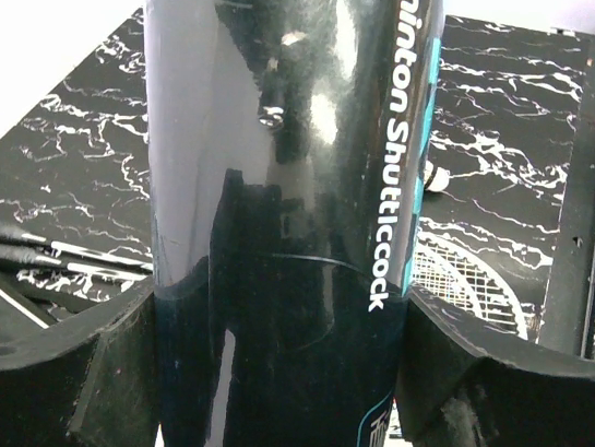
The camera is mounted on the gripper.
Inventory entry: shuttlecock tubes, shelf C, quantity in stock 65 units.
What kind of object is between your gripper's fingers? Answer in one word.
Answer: Tube
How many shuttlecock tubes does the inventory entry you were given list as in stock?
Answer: The entry lists 65 units in stock.
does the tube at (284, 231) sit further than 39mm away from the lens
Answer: yes
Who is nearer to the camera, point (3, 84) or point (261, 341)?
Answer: point (261, 341)
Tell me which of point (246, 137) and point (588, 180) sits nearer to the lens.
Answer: point (246, 137)
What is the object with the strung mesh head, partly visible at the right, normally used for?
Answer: It is used to hit a shuttlecock or ball in a racket sport.
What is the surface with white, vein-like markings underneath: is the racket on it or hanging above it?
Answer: On it
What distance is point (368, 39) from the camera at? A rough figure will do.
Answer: 74mm
